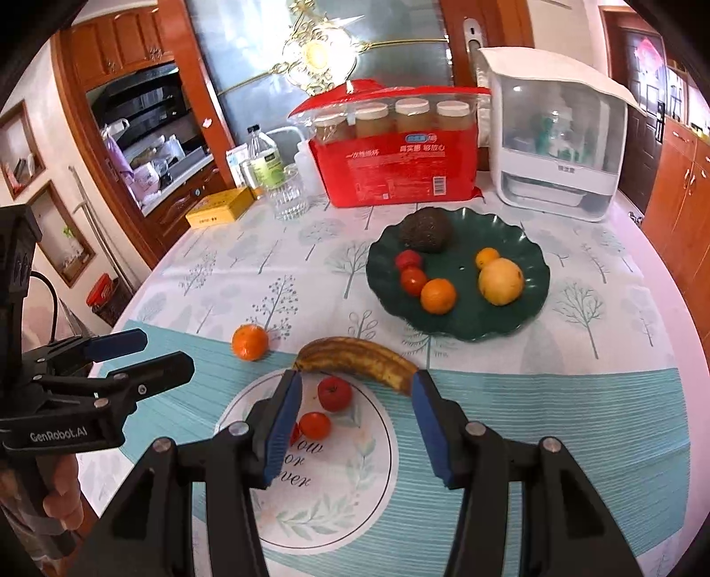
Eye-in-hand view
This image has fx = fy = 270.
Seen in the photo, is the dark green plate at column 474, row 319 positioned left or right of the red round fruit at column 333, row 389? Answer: right
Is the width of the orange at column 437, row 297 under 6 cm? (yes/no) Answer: yes
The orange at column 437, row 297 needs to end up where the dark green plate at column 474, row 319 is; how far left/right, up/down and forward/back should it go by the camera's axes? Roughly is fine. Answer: right by 5 cm, then down by 2 cm, then forward by 0 cm
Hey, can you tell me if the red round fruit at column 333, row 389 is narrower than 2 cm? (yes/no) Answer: no
